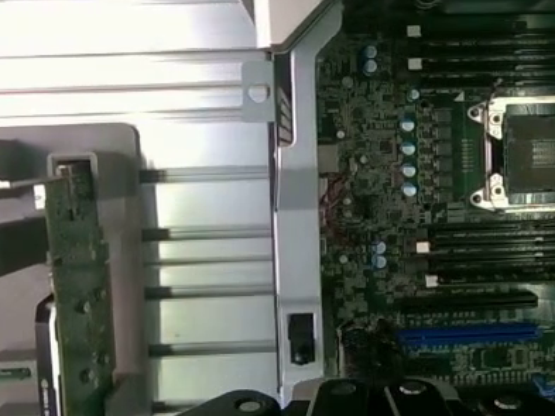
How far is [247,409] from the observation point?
0.336ft

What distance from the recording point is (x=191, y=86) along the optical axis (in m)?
0.380

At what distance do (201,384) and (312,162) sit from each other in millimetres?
233

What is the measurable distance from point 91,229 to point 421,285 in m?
0.209

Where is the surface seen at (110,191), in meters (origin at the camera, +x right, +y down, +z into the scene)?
(-0.104, -0.011, 0.363)

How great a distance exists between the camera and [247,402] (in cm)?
10.6

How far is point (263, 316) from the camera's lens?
1.277 feet

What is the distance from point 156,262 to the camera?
1.289 ft

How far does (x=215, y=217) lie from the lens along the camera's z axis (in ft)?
1.270

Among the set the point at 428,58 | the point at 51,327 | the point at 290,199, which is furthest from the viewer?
the point at 428,58

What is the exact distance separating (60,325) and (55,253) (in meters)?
0.039

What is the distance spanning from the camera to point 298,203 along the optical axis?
212 mm

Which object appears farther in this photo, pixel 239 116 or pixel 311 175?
pixel 239 116

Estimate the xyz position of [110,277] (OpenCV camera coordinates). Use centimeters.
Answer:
(-11.0, 4.6, 38.9)

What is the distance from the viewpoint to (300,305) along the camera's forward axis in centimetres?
21.4

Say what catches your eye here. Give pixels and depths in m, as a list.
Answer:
- motherboard [373, 137]: 0.353 m
- processor socket [551, 153]: 0.342 m
- gpu [78, 292]: 0.332 m

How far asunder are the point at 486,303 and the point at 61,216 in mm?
261

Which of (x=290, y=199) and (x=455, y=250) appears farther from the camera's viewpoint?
(x=455, y=250)
